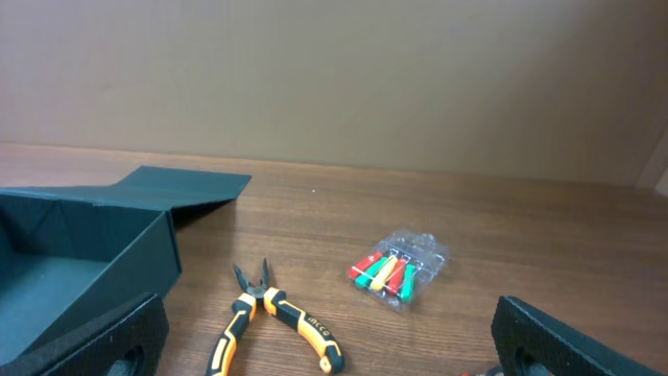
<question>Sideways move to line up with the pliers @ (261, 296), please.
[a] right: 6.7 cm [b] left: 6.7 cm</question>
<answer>[b]</answer>
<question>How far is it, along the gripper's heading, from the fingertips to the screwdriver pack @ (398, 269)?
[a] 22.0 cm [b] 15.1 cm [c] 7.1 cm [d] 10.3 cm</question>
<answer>[a]</answer>
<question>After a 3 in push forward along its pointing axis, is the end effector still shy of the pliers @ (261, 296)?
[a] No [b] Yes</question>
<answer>[b]</answer>
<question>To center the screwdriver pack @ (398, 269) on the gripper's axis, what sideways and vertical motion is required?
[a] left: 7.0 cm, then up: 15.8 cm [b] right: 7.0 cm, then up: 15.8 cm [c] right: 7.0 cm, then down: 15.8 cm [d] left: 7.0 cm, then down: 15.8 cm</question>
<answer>[c]</answer>
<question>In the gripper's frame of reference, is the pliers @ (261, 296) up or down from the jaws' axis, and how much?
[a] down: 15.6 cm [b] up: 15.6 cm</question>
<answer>[a]</answer>
